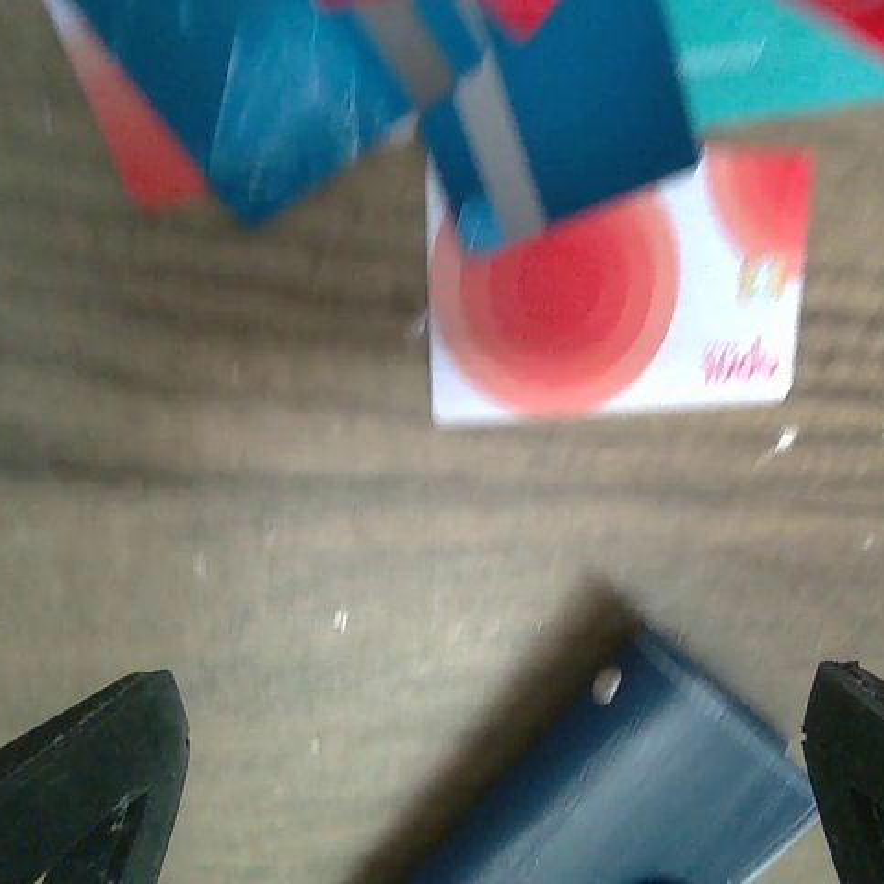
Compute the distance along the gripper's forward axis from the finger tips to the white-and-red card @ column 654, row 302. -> Approximately 8.1 cm.
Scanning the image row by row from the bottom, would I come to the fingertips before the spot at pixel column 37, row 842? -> No.
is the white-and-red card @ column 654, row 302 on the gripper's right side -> yes
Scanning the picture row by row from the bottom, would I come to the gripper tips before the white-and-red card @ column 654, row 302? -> Yes.
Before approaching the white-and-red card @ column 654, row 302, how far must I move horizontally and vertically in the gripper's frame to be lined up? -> Right by 3.4 cm, up by 3.5 cm.
